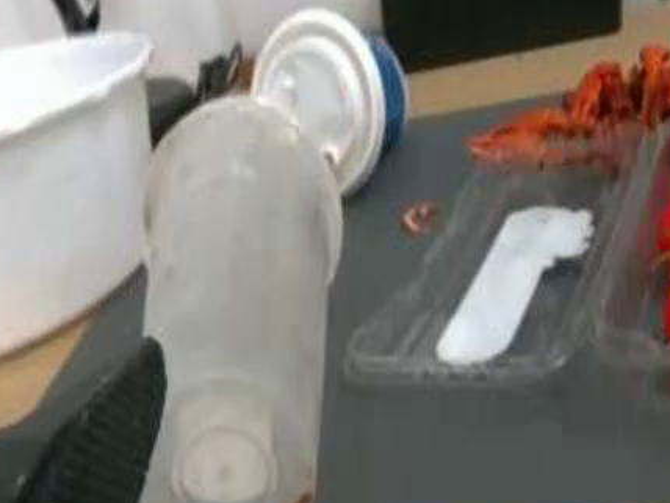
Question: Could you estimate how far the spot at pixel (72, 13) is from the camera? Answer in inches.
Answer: 29.0 in from the camera.

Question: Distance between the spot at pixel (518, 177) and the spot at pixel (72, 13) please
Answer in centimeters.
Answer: roughly 46.7 cm

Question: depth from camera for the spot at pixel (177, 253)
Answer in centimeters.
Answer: Its depth is about 28.8 cm.

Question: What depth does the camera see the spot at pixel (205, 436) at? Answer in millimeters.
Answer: It's roughly 243 mm from the lens.

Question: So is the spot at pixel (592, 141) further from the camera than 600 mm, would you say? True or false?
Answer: False

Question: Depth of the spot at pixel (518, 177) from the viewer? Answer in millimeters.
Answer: It's roughly 461 mm from the lens.

